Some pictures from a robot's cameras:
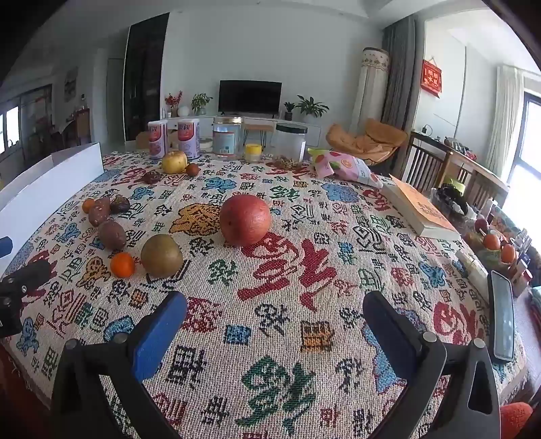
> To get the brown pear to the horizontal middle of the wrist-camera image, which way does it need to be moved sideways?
Right
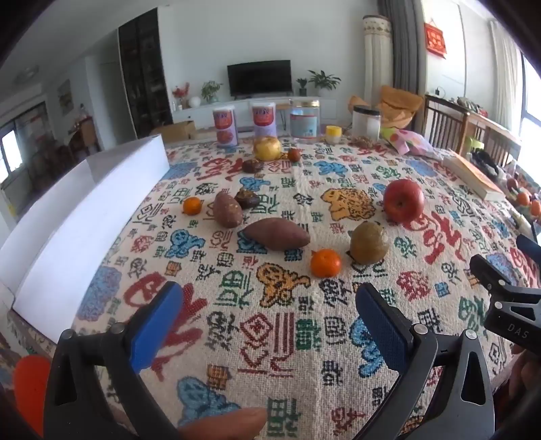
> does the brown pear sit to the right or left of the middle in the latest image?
Right
